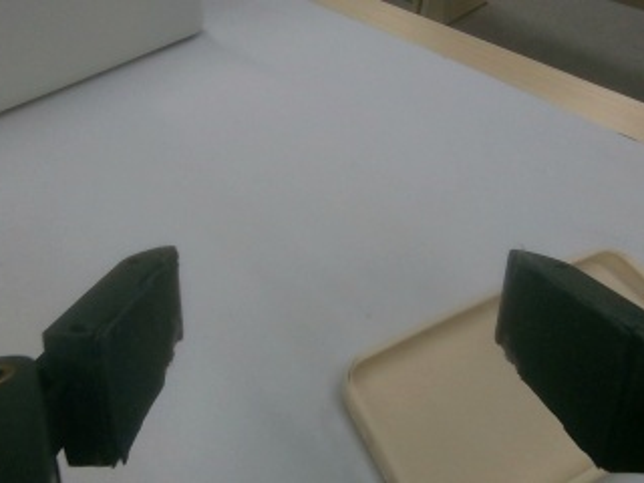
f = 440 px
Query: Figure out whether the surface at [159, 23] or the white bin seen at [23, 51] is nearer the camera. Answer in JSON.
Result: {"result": "white bin seen at [23, 51]"}
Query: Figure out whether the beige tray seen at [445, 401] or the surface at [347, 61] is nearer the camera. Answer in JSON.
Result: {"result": "beige tray seen at [445, 401]"}
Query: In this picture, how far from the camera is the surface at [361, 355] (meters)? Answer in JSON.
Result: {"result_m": 0.195}
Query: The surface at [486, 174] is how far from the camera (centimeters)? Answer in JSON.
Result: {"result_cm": 28.1}
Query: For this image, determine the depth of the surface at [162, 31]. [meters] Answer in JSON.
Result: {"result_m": 0.339}
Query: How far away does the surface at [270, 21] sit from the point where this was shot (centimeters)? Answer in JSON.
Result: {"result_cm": 39.2}
